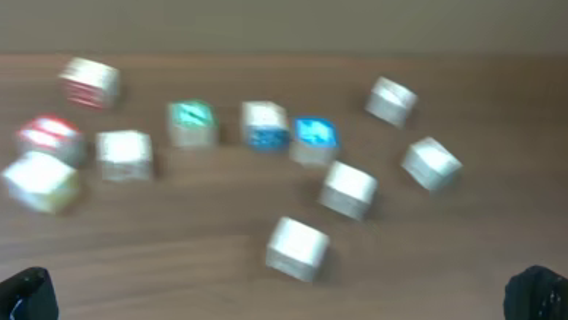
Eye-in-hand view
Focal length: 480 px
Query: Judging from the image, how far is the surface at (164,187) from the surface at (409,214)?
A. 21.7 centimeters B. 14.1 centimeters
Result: A. 21.7 centimeters
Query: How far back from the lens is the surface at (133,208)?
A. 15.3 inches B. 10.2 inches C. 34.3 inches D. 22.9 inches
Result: A. 15.3 inches
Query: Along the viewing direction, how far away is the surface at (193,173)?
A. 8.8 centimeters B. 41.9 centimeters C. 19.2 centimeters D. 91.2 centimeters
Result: B. 41.9 centimeters
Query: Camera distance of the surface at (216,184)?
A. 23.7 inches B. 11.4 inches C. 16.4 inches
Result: C. 16.4 inches
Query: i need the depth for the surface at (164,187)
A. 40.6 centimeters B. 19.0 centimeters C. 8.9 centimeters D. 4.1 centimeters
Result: A. 40.6 centimeters
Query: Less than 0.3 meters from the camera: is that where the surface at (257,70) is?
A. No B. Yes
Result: A. No
